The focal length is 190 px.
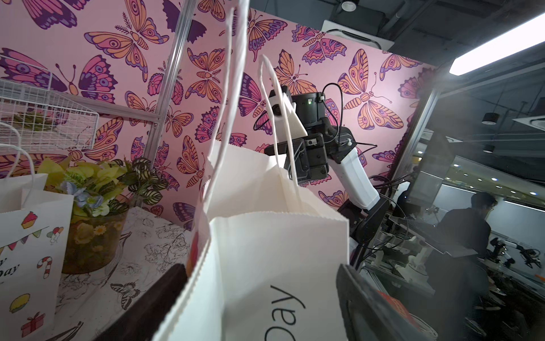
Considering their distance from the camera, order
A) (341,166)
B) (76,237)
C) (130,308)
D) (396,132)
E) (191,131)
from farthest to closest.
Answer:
(191,131)
(396,132)
(76,237)
(341,166)
(130,308)

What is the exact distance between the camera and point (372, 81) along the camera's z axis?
71.3 cm

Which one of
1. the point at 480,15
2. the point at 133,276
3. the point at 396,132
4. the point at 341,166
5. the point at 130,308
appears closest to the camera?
the point at 130,308

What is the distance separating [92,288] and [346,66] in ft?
3.324

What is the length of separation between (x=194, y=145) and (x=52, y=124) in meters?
0.427

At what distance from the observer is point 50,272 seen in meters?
0.361

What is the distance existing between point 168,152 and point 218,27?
53.9cm

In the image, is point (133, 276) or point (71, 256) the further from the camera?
point (133, 276)

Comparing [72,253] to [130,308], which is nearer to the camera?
[130,308]

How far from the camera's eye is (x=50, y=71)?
465 millimetres

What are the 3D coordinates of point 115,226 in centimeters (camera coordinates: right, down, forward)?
(-41.5, 15.5, 53.7)

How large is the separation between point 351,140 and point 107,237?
0.663 m

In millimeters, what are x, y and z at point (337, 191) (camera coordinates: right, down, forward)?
(303, 92, 780)

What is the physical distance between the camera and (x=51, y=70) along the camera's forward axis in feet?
1.533

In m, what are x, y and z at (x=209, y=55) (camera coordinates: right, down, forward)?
(-0.225, -0.434, 0.794)

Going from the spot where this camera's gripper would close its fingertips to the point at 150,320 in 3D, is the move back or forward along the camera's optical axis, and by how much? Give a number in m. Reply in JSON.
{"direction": "back", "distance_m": 0.033}

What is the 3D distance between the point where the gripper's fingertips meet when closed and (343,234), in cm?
4.4

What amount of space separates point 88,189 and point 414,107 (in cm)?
103.8

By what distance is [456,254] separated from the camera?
0.582 meters

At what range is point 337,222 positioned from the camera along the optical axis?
3.74 inches

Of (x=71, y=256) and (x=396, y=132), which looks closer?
(x=71, y=256)

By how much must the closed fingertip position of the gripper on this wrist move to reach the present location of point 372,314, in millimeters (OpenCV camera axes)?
(39, 0, -26)

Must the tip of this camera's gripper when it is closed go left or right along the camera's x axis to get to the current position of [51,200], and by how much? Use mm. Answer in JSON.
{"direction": "left", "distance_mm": 368}

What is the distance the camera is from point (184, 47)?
806 millimetres

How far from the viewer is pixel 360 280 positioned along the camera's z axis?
8.2cm

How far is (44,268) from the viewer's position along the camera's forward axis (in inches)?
13.76

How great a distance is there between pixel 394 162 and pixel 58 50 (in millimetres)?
1060
